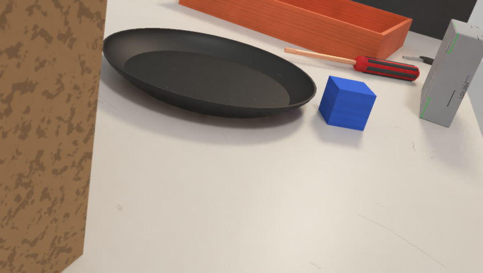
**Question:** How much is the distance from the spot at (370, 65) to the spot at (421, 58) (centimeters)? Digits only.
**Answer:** 15.7

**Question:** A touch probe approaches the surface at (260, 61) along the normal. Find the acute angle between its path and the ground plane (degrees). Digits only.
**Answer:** 50

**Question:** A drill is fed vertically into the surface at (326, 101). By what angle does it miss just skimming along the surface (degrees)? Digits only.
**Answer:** 0

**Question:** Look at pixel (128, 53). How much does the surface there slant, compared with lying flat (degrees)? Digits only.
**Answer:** 34

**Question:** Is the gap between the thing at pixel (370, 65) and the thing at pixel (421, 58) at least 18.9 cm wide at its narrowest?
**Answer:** no

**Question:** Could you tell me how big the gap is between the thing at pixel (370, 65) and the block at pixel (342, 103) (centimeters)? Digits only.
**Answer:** 11.2

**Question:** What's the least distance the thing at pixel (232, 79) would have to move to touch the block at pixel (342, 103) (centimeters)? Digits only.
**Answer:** 0.6

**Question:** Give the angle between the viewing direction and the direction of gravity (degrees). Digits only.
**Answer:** 65

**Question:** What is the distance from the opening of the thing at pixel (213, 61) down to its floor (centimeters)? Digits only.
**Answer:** 1.3

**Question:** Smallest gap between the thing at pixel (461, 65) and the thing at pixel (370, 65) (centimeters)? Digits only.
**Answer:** 1.5

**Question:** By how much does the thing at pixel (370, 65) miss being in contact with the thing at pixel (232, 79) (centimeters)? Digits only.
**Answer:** 5.2

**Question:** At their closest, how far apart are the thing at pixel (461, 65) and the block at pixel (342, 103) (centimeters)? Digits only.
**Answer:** 6.5

